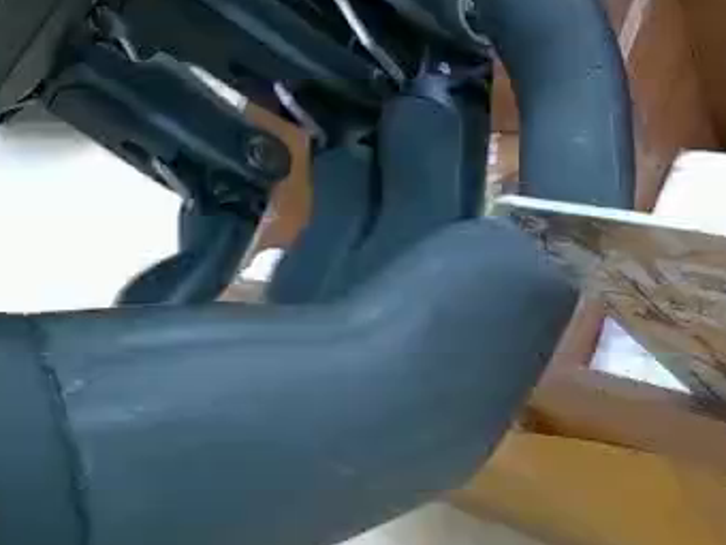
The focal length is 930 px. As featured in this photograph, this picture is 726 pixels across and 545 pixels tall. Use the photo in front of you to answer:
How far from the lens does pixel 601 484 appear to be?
15.9cm

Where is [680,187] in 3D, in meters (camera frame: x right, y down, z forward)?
(0.060, -0.016, 0.170)

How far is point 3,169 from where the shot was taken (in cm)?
57.3

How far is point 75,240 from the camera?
450 mm

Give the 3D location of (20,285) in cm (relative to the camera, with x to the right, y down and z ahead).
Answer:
(-15.0, 0.6, 44.0)

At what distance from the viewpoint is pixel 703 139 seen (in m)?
0.18

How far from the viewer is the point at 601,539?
0.18 meters

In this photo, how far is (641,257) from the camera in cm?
8.4

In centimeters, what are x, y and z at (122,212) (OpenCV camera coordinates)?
(-10.8, -2.7, 44.8)

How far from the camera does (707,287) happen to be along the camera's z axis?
0.08m

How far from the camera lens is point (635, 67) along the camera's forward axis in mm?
161

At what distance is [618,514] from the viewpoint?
0.17m
